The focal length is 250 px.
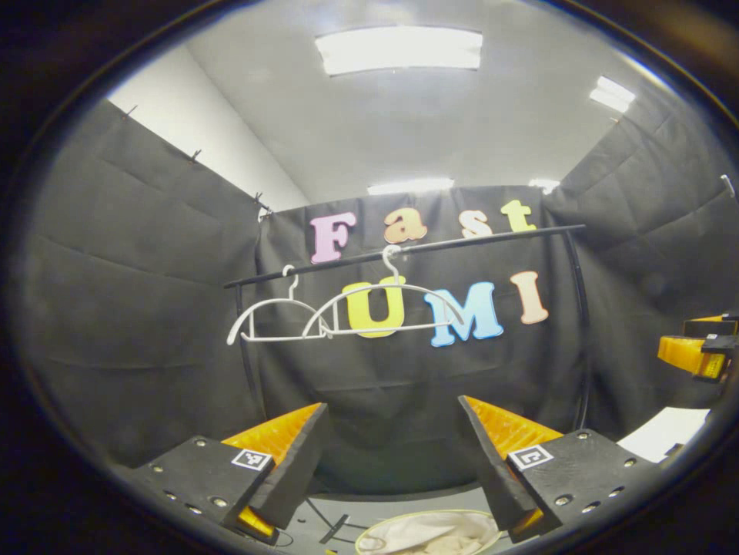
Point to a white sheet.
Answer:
(667,432)

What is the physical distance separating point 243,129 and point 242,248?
157.2 cm

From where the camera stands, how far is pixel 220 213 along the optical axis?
3.851 feet

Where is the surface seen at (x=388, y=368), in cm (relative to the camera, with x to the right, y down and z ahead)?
(7.8, 45.9, 102.0)

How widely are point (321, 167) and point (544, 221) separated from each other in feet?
8.342

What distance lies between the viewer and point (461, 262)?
3.857ft

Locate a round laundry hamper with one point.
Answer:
(429, 534)

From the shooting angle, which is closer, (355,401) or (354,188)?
(355,401)

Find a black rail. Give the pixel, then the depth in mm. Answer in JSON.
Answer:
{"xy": [406, 250], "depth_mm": 535}

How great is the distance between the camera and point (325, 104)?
5.818 ft

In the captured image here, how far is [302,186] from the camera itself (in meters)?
3.055

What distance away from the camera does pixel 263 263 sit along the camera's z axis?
1.443 m

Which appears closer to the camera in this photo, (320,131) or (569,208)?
(569,208)

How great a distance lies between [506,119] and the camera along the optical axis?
5.501 feet

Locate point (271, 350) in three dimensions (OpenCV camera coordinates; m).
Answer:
(-0.500, 0.411, 1.124)

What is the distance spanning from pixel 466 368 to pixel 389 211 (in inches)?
41.91

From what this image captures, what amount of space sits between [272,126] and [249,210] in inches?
54.04

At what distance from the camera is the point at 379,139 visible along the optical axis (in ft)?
7.493

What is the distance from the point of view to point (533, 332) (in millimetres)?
911

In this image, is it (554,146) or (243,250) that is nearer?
(243,250)
